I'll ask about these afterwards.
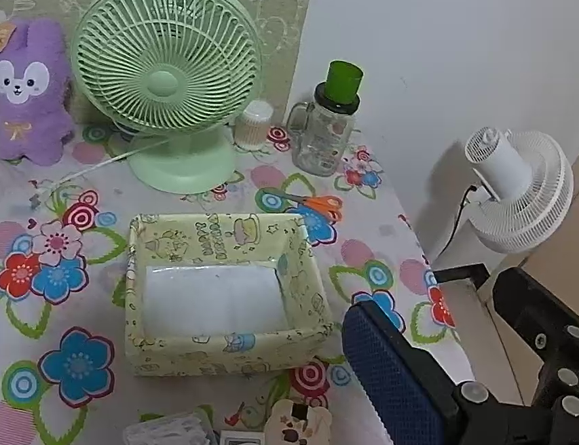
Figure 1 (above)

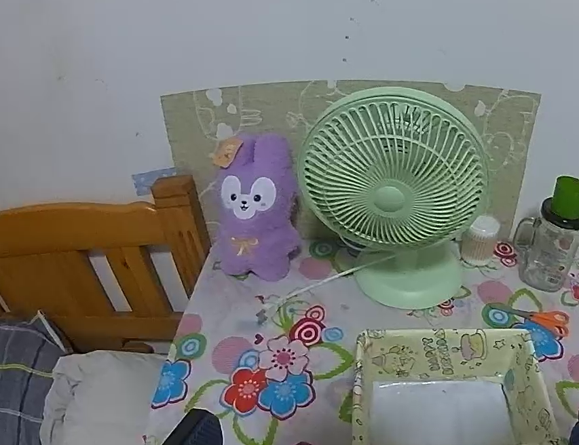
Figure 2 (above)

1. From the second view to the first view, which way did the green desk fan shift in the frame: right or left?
Left.
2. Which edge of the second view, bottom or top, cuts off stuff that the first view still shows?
Bottom.
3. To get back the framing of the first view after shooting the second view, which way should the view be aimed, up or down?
Down.
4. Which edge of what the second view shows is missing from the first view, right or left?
Left.
